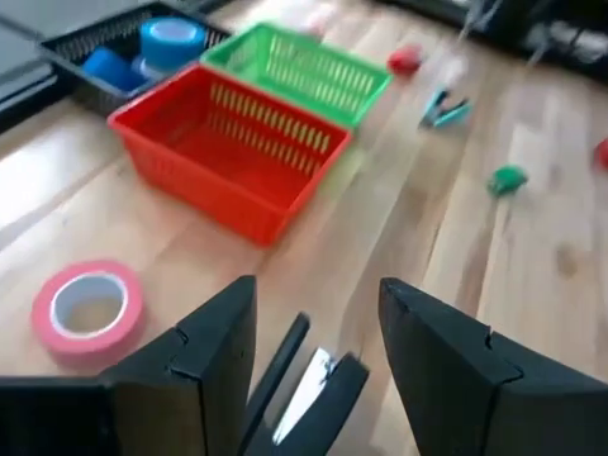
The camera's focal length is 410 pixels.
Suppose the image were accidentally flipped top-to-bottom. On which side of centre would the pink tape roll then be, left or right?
left
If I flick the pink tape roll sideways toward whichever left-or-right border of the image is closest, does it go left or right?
left
